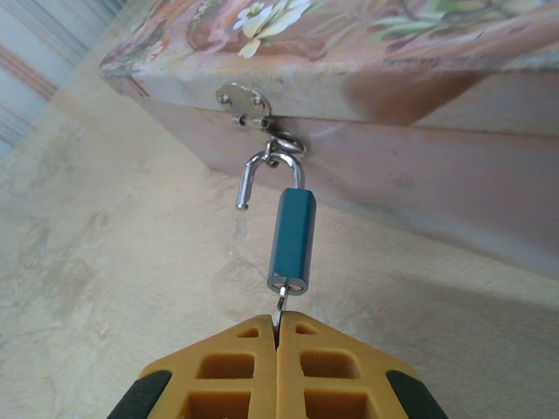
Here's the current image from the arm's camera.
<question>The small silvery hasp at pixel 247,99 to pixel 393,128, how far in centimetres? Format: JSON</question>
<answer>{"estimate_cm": 4.5}</answer>
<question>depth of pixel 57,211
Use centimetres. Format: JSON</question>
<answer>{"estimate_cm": 32.8}</answer>
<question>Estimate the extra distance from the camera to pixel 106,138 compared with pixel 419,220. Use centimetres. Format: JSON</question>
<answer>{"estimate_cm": 23.7}</answer>
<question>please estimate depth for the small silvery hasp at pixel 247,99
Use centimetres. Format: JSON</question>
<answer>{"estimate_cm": 10.3}</answer>
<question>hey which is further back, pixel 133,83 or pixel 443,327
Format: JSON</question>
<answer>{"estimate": "pixel 133,83"}</answer>
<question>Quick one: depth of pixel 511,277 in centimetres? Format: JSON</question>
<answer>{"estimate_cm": 11.1}</answer>
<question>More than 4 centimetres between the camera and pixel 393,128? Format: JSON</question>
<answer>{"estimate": true}</answer>
